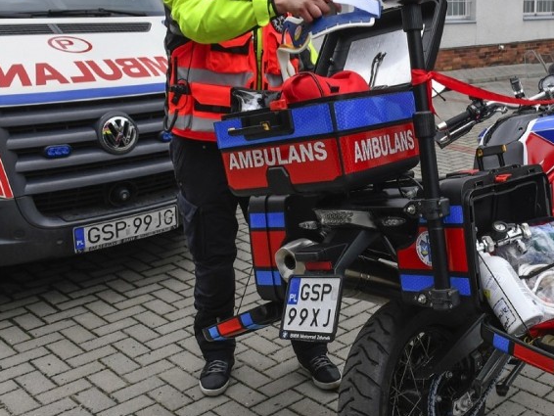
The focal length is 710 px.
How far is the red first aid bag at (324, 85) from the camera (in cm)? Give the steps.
Edges: (280, 95), (366, 81)
True span ≈ 26.3 cm
Span in pixels = √((366 - 280)² + (95 - 81)²) = 87 px
Distance from the camera = focal length × true span / span in pixels = 710 × 26.3 / 87 = 214.6 cm
